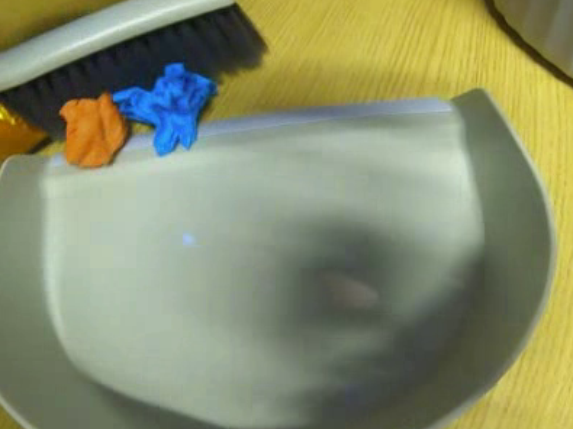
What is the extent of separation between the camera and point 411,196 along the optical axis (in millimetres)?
169

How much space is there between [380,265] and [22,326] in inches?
5.39

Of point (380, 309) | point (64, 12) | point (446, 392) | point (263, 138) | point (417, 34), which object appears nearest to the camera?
point (446, 392)

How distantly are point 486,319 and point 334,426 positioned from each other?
0.206 ft

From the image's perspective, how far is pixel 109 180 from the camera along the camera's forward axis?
192mm

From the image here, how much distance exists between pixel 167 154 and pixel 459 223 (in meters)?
0.12

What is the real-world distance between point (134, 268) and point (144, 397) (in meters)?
0.06

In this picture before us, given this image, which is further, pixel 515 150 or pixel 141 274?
pixel 141 274

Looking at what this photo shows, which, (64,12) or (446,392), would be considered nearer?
(446,392)

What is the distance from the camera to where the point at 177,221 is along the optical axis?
0.593 ft

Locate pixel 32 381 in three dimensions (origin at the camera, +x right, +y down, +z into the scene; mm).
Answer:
(-86, 64, 131)

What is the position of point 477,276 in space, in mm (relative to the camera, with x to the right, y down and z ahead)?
(68, 23, 153)

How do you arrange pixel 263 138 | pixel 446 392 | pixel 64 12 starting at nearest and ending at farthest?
pixel 446 392, pixel 263 138, pixel 64 12

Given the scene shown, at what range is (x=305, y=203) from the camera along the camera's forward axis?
176mm

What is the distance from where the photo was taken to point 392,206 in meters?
0.17

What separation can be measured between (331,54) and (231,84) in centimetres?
5.5

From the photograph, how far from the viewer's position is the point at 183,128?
0.19m

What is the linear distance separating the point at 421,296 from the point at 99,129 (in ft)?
0.50

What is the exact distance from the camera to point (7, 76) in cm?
16.6

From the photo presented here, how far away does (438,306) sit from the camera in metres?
0.15

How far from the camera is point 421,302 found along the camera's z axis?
154mm

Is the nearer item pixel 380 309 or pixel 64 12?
pixel 380 309

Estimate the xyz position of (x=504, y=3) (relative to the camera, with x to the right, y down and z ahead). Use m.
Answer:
(0.124, -0.137, 0.215)
